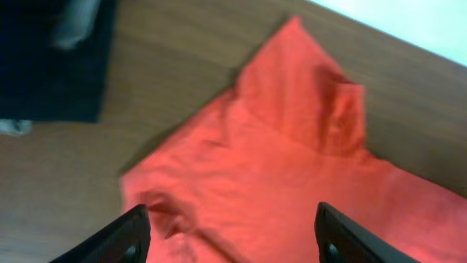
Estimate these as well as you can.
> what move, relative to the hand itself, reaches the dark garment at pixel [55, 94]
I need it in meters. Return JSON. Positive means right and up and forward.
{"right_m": -0.181, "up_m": 0.002, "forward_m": 0.159}
